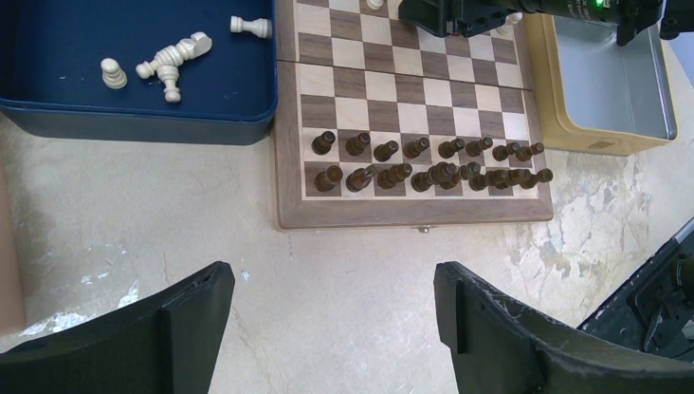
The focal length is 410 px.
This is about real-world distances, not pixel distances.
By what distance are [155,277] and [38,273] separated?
0.07 meters

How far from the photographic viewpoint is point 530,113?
0.44 meters

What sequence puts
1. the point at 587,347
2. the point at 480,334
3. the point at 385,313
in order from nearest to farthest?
the point at 587,347
the point at 480,334
the point at 385,313

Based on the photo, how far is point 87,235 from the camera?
301 millimetres

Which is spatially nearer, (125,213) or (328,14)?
(125,213)

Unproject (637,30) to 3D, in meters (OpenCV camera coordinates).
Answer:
(0.183, -0.104, 0.249)

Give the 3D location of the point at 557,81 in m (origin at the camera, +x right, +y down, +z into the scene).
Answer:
(0.222, -0.122, 0.421)

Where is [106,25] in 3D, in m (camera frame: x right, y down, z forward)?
(-0.193, -0.138, 0.333)

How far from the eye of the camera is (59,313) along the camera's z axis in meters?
0.29

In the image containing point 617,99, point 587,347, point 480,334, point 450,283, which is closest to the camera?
point 587,347

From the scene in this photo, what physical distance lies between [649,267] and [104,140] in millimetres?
599

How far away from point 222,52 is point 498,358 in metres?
0.34

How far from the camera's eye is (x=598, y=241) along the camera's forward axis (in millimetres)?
470

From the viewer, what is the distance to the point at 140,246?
1.021 feet

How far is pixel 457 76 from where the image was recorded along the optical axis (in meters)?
0.41

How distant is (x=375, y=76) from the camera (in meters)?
0.38

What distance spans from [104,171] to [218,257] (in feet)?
0.35

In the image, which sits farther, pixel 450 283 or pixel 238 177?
pixel 238 177

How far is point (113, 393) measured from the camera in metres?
0.07

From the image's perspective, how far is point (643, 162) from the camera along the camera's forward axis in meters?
0.52

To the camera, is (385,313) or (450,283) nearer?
(450,283)

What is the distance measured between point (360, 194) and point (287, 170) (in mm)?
65
